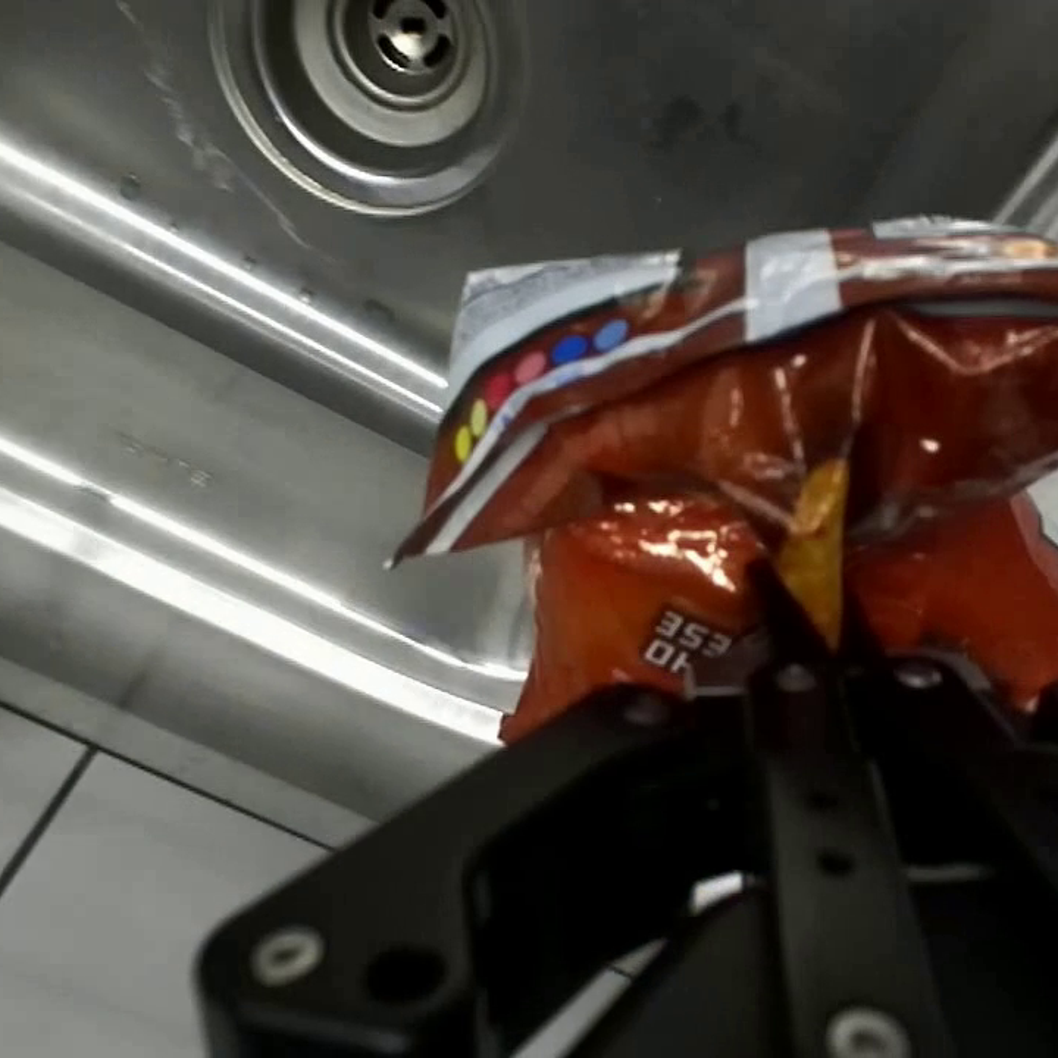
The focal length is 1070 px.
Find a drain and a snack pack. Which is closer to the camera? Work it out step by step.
Drain: pixel (372, 83), depth: about 43.3 cm
Snack pack: pixel (797, 398), depth: about 13.1 cm
Compare the depths: 13.1 < 43.3
Closer to the camera: snack pack
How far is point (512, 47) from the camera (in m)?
0.39
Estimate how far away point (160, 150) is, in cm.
41.8
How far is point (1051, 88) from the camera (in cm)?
26.0
